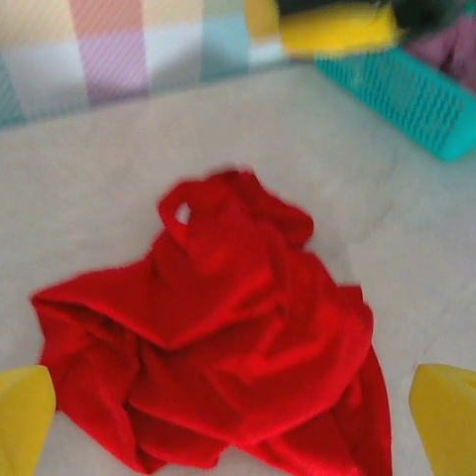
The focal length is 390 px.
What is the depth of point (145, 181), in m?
0.45
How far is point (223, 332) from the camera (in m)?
0.28
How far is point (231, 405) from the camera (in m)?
0.26
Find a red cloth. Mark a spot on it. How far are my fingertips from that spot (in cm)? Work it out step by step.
Where the fingertips would meet: at (231, 386), depth ≈ 9.3 cm
Red cloth: at (192, 351), depth ≈ 28.3 cm
Ahead = object depth - fingertip depth = 28.3 - 9.3 = 19.0 cm
Right of the fingertips ≈ -2.7 cm
Down from the fingertips ≈ 4.6 cm
Distance = √(ahead² + right² + down²) = √(19.0² + (-2.7)² + 4.6²) = 19.7 cm
